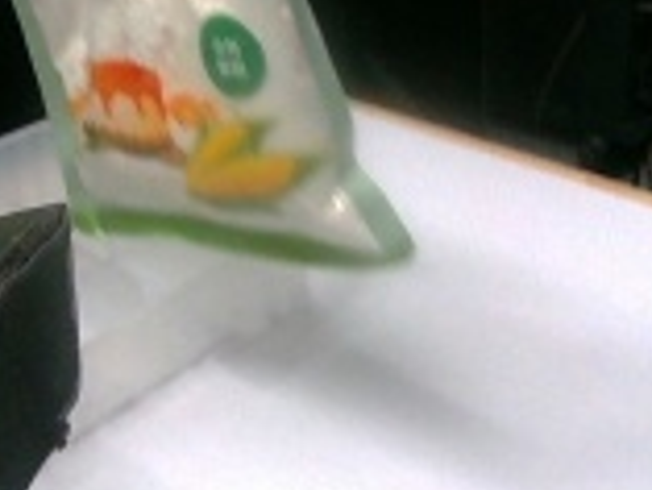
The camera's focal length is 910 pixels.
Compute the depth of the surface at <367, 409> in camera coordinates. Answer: 41.7 centimeters
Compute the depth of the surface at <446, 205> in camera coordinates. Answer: 56.4 centimeters
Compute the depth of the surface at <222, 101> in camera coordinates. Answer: 28.3 centimeters
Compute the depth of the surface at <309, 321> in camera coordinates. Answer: 47.8 centimeters
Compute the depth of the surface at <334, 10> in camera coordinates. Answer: 164.2 centimeters
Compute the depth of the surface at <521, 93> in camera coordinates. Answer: 169.0 centimeters
